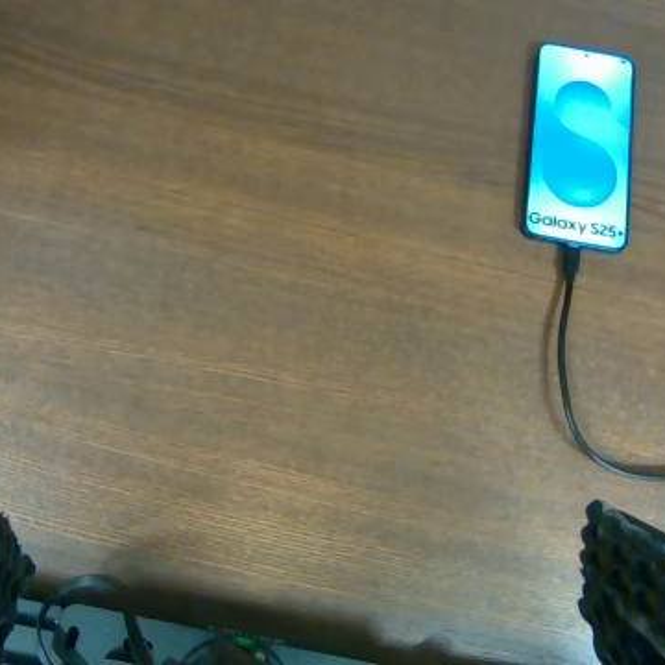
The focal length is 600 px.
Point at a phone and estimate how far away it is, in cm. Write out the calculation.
Location: (584, 104)
Opposite edges: (531, 143), (631, 151)
Span in pixels = sqrt((631 - 531)**2 + (151 - 143)**2) = 100 px
Physical span ~ 7.4 cm
Depth = focal length * physical span / span in pixels = 600 * 7.4 / 100 = 44.4 cm
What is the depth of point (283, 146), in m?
0.416
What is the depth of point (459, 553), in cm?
37.0
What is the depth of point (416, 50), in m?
0.442
